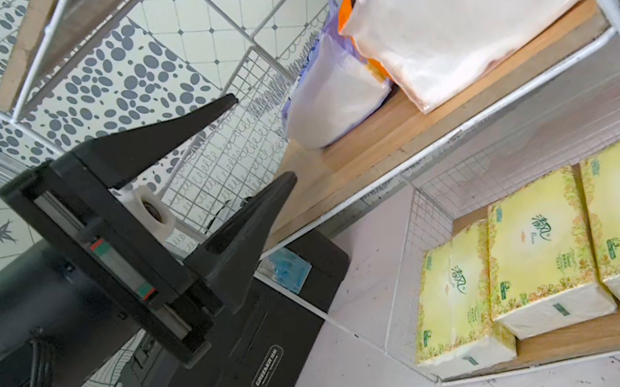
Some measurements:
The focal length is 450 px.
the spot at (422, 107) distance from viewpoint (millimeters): 220
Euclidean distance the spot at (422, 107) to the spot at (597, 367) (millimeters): 264
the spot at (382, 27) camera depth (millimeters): 186
